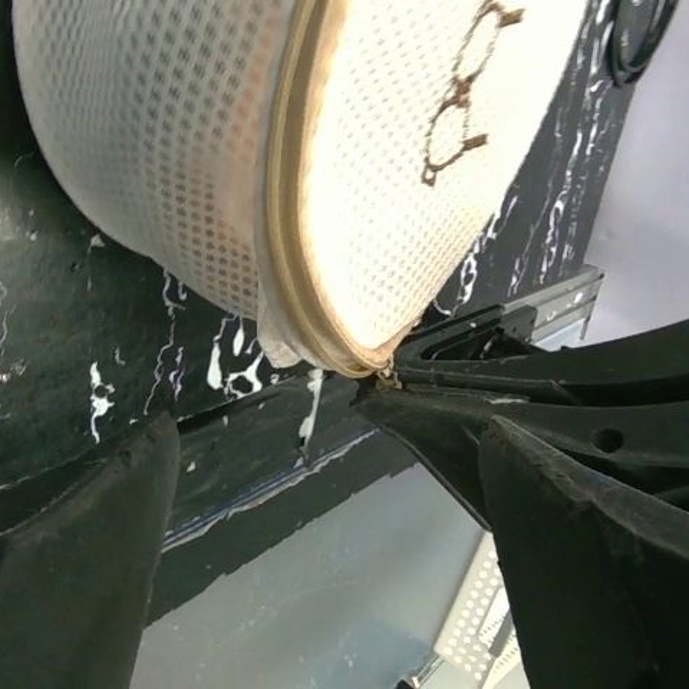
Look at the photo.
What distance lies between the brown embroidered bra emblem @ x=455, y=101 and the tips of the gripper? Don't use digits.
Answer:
Ten centimetres.
